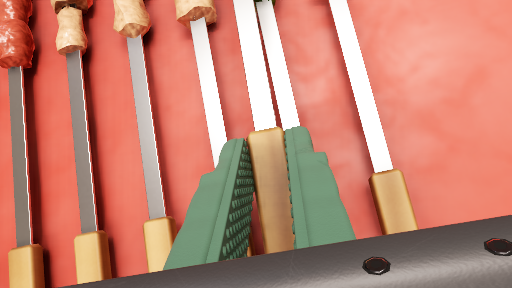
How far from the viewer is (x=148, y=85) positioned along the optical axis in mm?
267

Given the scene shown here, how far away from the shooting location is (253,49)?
20.4 centimetres

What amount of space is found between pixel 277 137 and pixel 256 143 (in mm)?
11

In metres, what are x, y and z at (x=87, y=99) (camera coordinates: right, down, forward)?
(-0.132, -0.035, 0.290)

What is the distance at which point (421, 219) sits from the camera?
23.4cm

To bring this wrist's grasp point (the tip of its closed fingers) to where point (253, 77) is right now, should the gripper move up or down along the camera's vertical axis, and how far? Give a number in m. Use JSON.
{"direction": "up", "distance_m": 0.042}

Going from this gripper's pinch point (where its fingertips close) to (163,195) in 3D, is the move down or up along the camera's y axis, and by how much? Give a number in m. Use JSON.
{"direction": "down", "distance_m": 0.029}

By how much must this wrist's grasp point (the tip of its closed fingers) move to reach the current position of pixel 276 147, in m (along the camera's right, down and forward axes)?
(0.003, -0.004, -0.006)

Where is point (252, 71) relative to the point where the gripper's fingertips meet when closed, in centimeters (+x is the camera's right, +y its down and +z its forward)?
(-0.9, -4.5, 1.6)

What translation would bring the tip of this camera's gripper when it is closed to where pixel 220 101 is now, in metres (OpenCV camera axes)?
(-0.031, -0.035, 0.071)

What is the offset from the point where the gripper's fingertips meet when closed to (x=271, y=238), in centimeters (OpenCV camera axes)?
(0.1, 3.9, -1.3)

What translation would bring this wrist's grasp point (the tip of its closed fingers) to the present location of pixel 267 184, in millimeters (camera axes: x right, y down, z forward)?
(-1, 14, -8)

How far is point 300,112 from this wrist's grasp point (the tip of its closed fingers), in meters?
0.083

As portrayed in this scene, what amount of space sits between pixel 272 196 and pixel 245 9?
0.353ft

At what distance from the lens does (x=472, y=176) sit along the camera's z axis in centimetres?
23.4

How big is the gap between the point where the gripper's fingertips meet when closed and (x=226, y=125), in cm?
8.8

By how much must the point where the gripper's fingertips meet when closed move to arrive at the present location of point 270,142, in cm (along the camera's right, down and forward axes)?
(0.0, -0.6, -0.5)

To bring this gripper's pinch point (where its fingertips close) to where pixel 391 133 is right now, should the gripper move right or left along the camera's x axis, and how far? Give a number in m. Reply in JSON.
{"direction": "right", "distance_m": 0.084}

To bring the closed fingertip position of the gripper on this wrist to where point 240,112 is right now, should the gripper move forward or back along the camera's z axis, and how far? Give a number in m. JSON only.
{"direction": "forward", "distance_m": 0.082}
